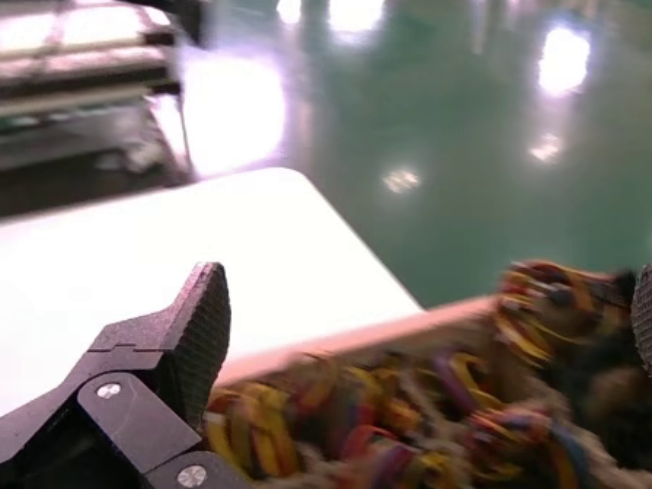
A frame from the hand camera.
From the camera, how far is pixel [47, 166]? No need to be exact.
182cm

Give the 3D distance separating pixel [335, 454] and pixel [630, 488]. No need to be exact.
19cm

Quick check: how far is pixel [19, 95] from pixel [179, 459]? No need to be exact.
151cm

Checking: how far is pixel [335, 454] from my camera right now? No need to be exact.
41cm

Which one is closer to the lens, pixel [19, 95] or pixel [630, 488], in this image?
Pixel [630, 488]

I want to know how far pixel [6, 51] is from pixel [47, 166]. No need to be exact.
47cm

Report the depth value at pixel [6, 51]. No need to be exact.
140cm

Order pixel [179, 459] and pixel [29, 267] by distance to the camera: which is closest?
Pixel [179, 459]

